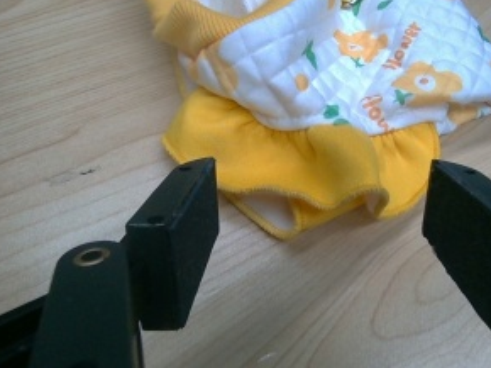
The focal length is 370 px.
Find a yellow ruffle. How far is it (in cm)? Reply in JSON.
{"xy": [297, 177], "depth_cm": 13.7}
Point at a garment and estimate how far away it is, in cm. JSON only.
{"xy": [327, 87], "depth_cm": 15.3}
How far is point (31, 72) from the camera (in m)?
0.165
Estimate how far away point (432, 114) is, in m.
0.162
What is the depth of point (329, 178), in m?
0.128
